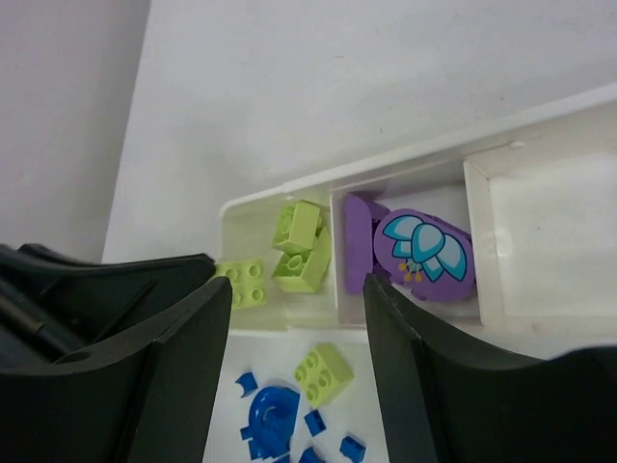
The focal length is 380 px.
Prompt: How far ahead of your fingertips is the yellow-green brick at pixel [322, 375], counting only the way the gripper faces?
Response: about 0.5 in

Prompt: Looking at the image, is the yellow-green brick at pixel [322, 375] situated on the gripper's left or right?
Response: right

